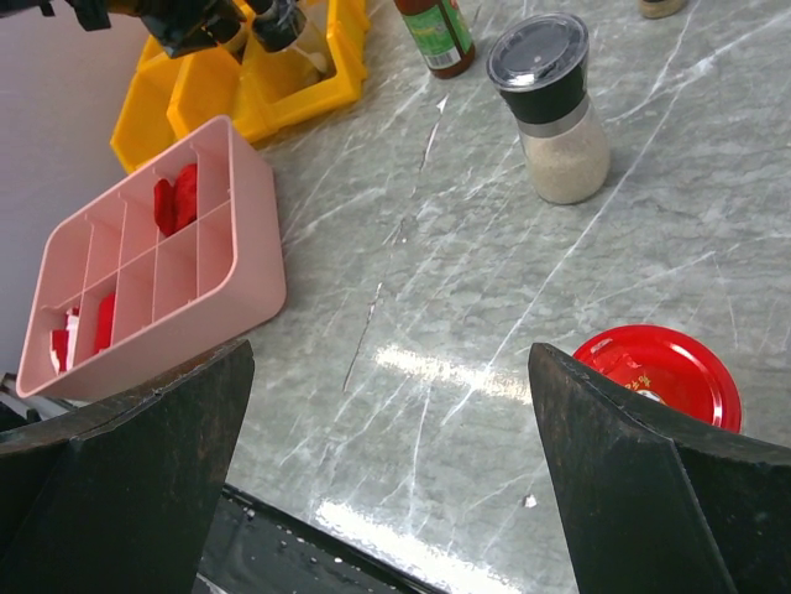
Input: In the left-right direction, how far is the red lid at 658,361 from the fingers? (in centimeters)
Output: Close to 11 centimeters right.
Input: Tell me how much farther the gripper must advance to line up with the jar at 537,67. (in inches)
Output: Close to 8 inches.
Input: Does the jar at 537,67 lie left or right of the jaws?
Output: Easy: right.
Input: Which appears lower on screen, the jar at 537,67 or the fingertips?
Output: The fingertips are lower in the picture.
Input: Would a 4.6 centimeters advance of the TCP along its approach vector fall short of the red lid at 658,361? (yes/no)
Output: no
